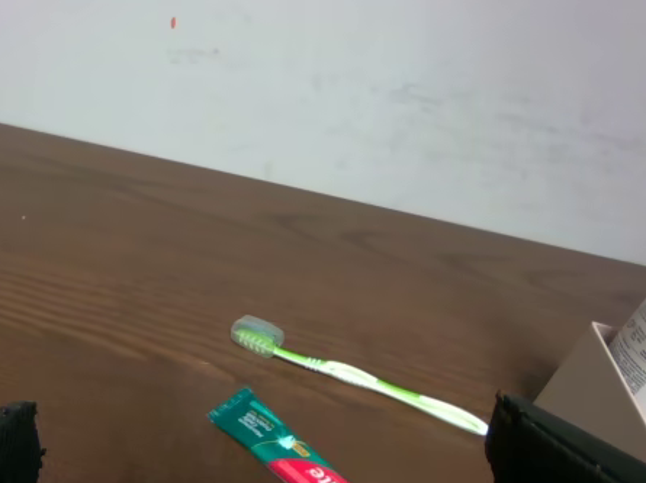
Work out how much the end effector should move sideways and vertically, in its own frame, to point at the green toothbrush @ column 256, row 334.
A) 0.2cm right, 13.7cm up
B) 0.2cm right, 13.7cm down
B
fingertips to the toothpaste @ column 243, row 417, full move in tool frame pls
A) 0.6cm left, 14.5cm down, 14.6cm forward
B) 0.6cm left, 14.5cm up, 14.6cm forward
A
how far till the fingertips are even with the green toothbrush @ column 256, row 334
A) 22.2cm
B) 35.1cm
A
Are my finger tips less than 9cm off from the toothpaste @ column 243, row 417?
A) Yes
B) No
B
